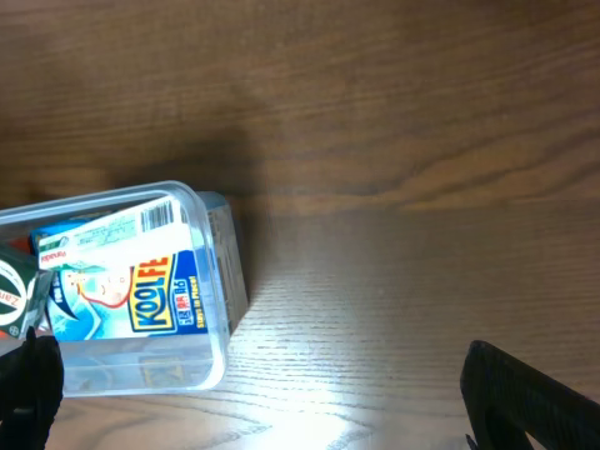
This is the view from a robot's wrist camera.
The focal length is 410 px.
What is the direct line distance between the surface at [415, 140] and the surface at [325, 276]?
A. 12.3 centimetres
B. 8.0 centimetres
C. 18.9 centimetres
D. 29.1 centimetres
A. 12.3 centimetres
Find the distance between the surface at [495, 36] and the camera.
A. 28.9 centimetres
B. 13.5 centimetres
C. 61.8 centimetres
A. 28.9 centimetres
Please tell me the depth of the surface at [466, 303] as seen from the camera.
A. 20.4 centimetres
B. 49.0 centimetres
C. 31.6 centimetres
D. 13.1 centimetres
C. 31.6 centimetres
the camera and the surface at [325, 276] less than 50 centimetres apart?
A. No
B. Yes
B. Yes
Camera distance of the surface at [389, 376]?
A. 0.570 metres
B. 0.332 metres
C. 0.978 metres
B. 0.332 metres
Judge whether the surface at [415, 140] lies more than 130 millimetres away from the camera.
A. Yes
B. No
A. Yes
